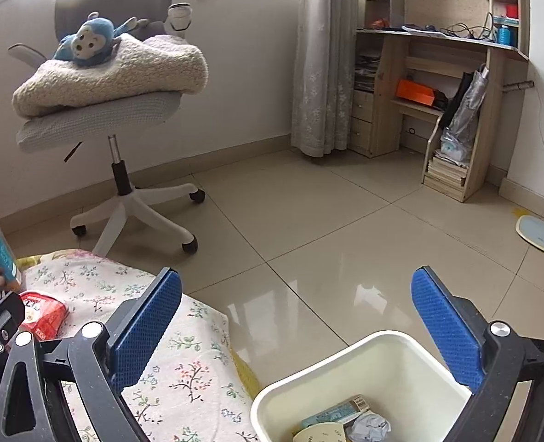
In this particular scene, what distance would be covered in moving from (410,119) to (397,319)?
1359 millimetres

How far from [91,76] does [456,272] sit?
113.6 centimetres

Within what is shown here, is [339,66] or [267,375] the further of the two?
[339,66]

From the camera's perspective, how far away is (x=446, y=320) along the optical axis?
79 mm

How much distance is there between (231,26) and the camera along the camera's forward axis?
1.125m

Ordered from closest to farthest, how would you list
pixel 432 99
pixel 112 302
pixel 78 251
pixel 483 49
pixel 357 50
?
pixel 112 302 → pixel 78 251 → pixel 483 49 → pixel 432 99 → pixel 357 50

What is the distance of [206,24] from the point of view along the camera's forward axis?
106.4cm

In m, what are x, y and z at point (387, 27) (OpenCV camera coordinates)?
(0.668, -1.131, 1.285)

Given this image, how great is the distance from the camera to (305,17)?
1.061 metres

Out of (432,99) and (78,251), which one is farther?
(432,99)

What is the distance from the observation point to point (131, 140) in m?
1.174

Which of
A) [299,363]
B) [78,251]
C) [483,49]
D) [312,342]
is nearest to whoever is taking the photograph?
[78,251]

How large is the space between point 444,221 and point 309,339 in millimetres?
723

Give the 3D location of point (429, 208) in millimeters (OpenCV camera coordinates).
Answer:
(648, -40, 1048)

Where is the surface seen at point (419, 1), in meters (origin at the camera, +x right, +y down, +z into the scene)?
(0.841, -1.272, 1.119)

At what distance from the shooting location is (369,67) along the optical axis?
4.187ft

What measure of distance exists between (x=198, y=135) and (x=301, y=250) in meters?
0.826

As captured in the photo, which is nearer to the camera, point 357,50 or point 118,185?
point 118,185

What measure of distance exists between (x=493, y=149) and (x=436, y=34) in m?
0.663

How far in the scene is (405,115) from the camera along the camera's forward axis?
1.532 m

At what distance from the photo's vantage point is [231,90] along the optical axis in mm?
1307

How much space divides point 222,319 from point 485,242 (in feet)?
3.097

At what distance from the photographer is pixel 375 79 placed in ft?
4.104
